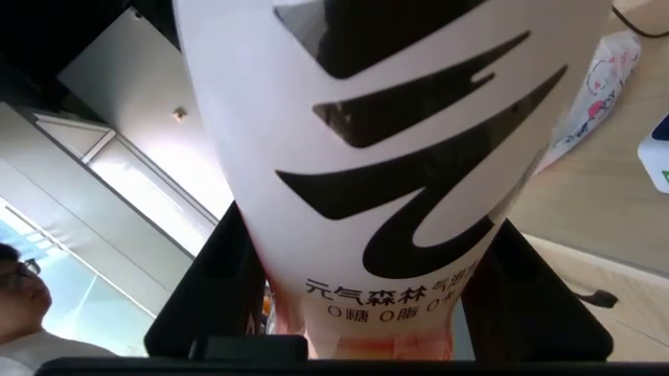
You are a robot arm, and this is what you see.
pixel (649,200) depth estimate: 320 mm
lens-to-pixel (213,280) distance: 79 mm
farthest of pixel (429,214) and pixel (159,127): Pixel (159,127)
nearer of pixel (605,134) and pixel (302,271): Pixel (302,271)
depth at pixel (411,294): 76 mm
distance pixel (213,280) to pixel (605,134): 507 mm
